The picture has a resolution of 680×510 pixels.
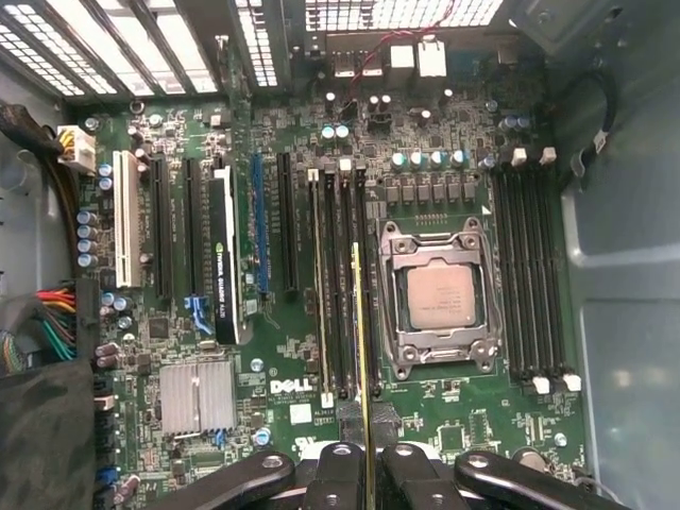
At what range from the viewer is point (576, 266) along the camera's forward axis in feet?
0.91

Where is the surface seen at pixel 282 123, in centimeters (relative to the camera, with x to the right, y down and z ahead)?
(-3.8, -9.3, 28.3)

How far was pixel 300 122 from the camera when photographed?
28.4cm

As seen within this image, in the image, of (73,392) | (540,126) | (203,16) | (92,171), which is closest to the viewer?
(203,16)

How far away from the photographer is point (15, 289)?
22.0 centimetres

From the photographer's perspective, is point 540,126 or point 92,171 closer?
point 92,171

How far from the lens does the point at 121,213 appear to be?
0.26 meters

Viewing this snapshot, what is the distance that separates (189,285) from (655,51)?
285 mm

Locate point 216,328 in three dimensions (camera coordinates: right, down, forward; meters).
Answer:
(-0.060, 0.033, 0.206)

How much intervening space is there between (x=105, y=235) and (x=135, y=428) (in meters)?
0.12

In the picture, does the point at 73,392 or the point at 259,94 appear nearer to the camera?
the point at 73,392

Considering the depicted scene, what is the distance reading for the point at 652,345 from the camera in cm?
21.8

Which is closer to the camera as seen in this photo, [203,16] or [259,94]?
[203,16]

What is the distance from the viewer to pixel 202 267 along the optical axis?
0.27 m

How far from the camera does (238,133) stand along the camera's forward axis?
0.720 feet

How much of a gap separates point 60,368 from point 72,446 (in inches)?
1.67

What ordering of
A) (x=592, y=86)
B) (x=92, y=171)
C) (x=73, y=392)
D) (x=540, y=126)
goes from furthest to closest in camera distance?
(x=540, y=126) > (x=92, y=171) > (x=592, y=86) > (x=73, y=392)

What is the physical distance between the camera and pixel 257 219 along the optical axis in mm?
266

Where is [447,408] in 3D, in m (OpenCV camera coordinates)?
(0.072, 0.096, 0.274)

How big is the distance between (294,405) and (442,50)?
24.3cm

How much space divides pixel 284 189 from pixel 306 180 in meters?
0.02

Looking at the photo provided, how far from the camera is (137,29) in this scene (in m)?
0.21

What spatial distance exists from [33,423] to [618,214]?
32.2 cm
